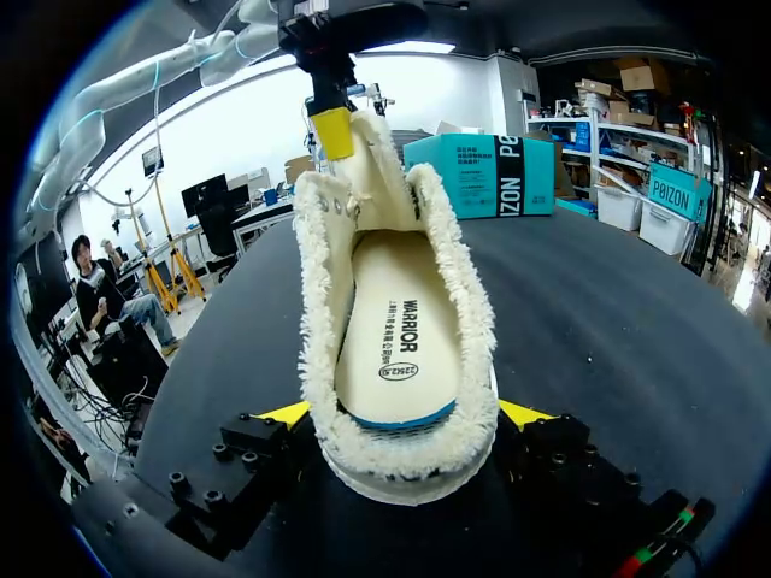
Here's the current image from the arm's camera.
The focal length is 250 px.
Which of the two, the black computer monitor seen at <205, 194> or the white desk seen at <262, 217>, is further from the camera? black computer monitor
